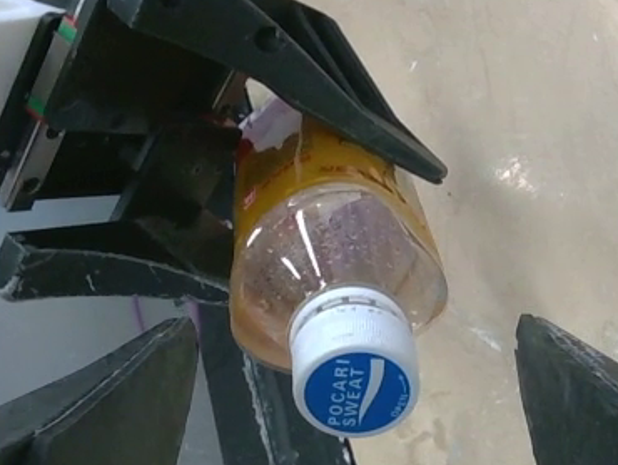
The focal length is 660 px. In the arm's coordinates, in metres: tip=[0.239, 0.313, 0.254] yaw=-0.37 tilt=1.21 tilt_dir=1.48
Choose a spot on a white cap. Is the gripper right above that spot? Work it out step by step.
White cap: at (351, 333)
Where the gripper would land: (367, 334)
Gap right in the image ≈ 0.001 m
Gap up in the image ≈ 0.000 m
Image right, in the arm's axes = (cos(yaw), sin(yaw)) = (cos(-0.37), sin(-0.37)) = (0.932, -0.362)
Image up, in the arm's axes = (-sin(yaw), cos(yaw)) = (0.362, 0.932)
Move = gap right × image right + gap up × image up = 0.001 × (0.932, -0.362) + 0.000 × (0.362, 0.932) = (0.001, 0.000) m
Goal = tip + move = (0.239, 0.313) + (0.001, 0.000) = (0.240, 0.313) m
Distance to move = √(0.001² + 0.000²) = 0.001 m
Lined up (within 0.02 m)? 0.001 < 0.02, so yes
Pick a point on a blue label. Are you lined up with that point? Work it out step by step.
Blue label: at (358, 392)
Where the gripper would land: (367, 334)
Gap right in the image ≈ -0.002 m
Gap up in the image ≈ -0.012 m
Image right, in the arm's axes = (cos(yaw), sin(yaw)) = (cos(-0.37), sin(-0.37)) = (0.932, -0.362)
Image up, in the arm's axes = (-sin(yaw), cos(yaw)) = (0.362, 0.932)
Move = gap right × image right + gap up × image up = -0.002 × (0.932, -0.362) + (-0.012) × (0.362, 0.932) = (-0.006, -0.010) m
Goal = tip + move = (0.239, 0.313) + (-0.006, -0.010) = (0.233, 0.303) m
Distance to move = √((-0.006)² + (-0.010)²) = 0.012 m
Lined up (within 0.02 m)? 0.012 < 0.02, so yes
